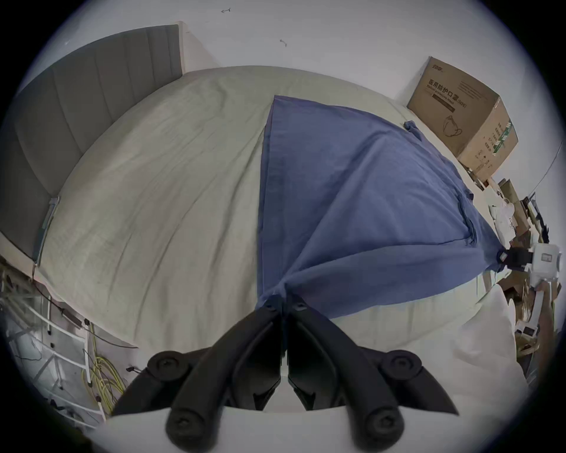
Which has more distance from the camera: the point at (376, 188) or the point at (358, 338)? The point at (376, 188)
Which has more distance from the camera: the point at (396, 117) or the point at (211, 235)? The point at (396, 117)
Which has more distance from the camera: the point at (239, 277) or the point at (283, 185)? The point at (283, 185)
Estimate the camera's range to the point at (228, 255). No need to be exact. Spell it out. Fifteen centimetres
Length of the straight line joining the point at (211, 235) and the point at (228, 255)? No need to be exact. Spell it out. Three centimetres
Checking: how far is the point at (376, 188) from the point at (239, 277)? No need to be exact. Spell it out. Twenty-one centimetres
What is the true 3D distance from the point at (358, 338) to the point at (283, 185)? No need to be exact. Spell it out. Nineteen centimetres
